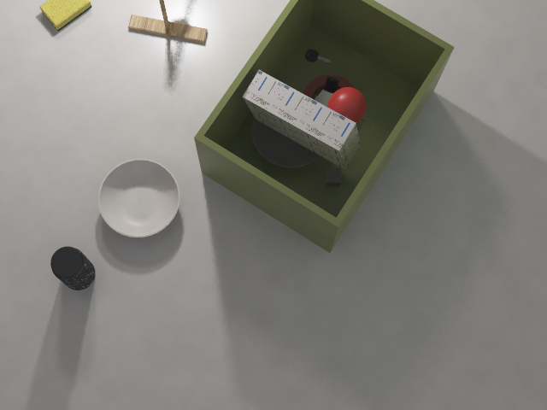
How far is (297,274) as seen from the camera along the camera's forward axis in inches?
73.33

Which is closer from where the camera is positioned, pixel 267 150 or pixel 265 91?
pixel 265 91

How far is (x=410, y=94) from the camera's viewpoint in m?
1.955

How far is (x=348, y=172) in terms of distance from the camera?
191.2 centimetres

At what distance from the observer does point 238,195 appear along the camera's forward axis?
1898 mm

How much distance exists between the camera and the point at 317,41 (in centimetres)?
198.2

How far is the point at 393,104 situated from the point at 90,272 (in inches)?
27.08

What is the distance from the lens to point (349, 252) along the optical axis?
73.81 inches

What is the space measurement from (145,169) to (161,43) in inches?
10.98

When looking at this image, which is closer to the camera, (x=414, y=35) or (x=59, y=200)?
(x=414, y=35)

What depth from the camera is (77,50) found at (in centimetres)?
197.5

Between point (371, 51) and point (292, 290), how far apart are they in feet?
1.662

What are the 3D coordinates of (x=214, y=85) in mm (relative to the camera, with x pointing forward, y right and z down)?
(1959, -121, -242)

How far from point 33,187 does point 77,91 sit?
215 millimetres

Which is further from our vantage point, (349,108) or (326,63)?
(326,63)

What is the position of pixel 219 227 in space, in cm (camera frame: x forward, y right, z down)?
(188.4, -10.6, 4.4)

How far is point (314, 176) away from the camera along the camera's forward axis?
1910 mm
